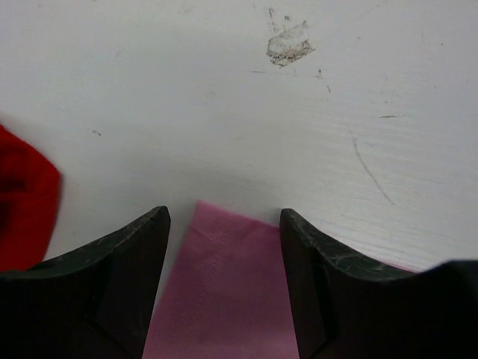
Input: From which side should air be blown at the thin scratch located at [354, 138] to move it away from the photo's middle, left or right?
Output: left
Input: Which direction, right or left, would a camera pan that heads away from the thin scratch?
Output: left
